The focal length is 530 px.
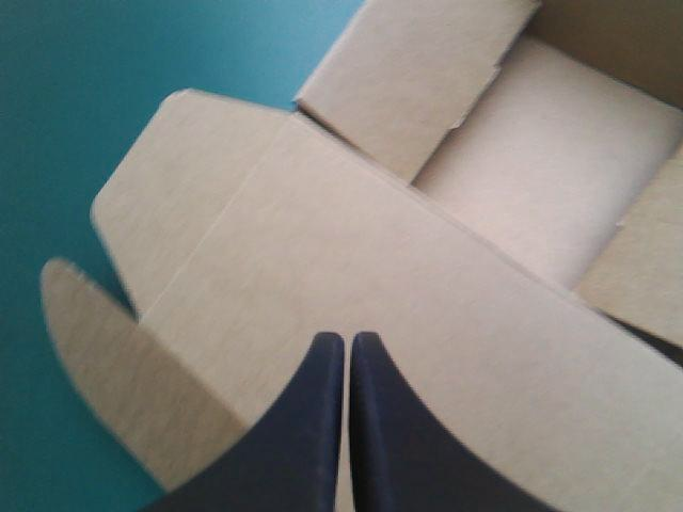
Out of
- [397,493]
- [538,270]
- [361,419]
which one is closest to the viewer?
[397,493]

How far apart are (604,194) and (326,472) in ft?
1.264

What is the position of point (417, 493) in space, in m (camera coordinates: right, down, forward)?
(0.009, 0.031, 0.063)

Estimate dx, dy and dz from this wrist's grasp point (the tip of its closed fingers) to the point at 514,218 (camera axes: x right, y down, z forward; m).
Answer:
(0.131, -0.042, 0.279)

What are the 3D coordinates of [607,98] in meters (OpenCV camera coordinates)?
(0.208, -0.103, 0.413)

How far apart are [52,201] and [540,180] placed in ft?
1.434

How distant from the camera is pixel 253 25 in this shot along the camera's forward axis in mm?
512

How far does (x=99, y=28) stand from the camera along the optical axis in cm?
55.5

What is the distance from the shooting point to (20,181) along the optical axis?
0.519m

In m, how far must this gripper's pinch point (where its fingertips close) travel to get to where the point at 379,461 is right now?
0.051

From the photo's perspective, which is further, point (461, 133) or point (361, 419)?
point (461, 133)

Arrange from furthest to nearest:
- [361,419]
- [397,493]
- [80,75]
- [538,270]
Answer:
[80,75] > [538,270] > [361,419] > [397,493]

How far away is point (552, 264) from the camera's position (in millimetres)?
386

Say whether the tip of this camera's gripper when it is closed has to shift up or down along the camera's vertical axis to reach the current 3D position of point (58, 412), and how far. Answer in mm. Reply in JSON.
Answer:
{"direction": "down", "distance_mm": 117}

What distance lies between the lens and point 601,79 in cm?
41.8

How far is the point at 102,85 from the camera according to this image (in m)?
0.532

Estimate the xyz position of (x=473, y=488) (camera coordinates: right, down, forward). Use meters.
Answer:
(0.016, 0.031, 0.064)

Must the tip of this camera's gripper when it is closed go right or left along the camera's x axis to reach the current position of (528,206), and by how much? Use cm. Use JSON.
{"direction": "right", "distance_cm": 14.2}

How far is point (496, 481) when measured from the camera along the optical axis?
0.218 ft

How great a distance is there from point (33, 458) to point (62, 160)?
0.267m

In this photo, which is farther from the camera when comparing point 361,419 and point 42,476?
point 42,476

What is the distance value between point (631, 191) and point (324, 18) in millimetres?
303

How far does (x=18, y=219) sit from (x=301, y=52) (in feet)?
1.022

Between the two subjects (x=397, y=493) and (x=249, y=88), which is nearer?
(x=397, y=493)

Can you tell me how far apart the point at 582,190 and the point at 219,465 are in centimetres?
38.9

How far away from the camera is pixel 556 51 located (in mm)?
432

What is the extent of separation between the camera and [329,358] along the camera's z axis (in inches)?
4.02
